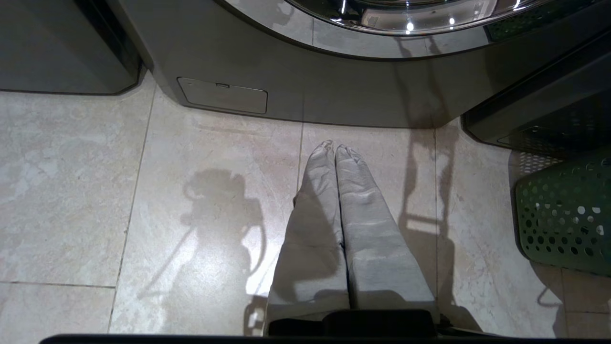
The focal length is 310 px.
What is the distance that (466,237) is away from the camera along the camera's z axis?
2.405 ft

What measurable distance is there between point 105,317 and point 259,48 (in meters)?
0.571

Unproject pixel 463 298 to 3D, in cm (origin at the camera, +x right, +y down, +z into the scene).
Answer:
(35.4, 28.2, 70.1)

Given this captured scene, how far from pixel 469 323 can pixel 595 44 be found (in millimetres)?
576

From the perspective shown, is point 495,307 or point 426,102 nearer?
point 426,102

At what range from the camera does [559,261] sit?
0.651 meters

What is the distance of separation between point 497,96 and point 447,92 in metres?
0.177

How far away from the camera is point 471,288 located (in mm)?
709

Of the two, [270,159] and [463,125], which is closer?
[270,159]

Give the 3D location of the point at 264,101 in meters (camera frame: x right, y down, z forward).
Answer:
(-0.081, -0.143, 0.615)

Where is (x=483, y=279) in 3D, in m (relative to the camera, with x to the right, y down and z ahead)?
(0.410, 0.243, 0.718)

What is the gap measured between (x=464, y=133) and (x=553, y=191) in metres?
0.231

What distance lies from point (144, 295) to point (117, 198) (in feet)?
0.664

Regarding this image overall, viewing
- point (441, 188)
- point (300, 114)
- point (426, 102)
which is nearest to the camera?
point (426, 102)

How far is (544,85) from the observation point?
0.554 meters

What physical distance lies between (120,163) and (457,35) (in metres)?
0.652

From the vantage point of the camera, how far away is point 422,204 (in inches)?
28.87

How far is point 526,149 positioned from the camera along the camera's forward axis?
0.784m

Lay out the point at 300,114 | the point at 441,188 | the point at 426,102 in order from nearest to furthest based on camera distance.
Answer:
the point at 426,102, the point at 300,114, the point at 441,188

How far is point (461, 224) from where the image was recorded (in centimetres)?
73.8

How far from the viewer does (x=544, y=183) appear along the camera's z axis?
678 millimetres

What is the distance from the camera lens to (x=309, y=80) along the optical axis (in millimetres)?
530

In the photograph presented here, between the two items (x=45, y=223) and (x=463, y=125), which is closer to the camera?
(x=45, y=223)
